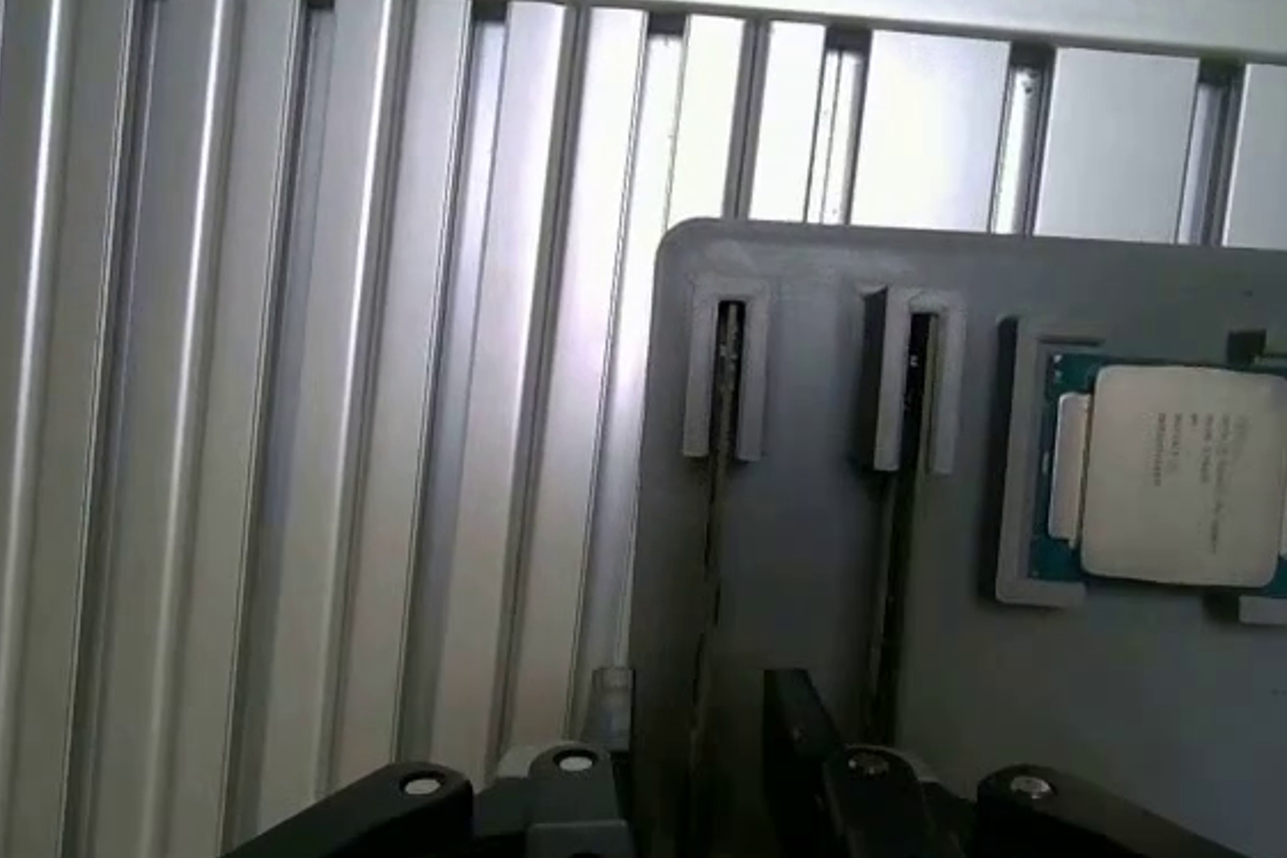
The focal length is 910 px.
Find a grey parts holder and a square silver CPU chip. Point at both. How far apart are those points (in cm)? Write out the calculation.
Grey parts holder: pixel (866, 517), depth ≈ 18.9 cm
Square silver CPU chip: pixel (1187, 441), depth ≈ 17.3 cm
Offset in the image plane ≈ 6.0 cm
Depth offset = 18.9 - 17.3 = 1.6 cm
Distance = sqrt(offset in the image plane^2 + depth offset^2) = sqrt(6.0^2 + 1.6^2) = 6.2 cm
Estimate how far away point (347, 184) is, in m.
0.210
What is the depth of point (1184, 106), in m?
0.192
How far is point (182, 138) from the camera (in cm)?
21.3
